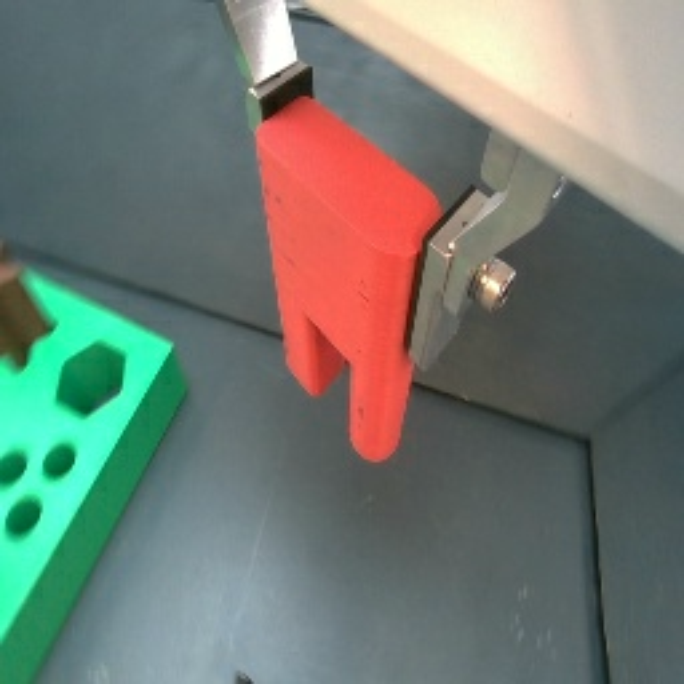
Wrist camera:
In this picture, how far from the camera is the spot at pixel 121,591? Use m. 0.29 m.
How far does the spot at pixel 36,629 sit from the spot at pixel 525,554? Use m. 0.34 m.
What's nearer the camera in this picture, the spot at pixel 525,554 or the spot at pixel 36,629? The spot at pixel 36,629.
Which is further into the scene, the spot at pixel 460,554 or the spot at pixel 348,311? The spot at pixel 460,554.
From the camera, how far is the spot at pixel 249,458? Use m. 0.34 m.
Tell me how far into the scene the spot at pixel 490,514 sits, measured from the camera. Use m. 0.33 m.
Measure the straight-line distance from the spot at pixel 348,311 to the spot at pixel 121,591. Use m. 0.26 m.
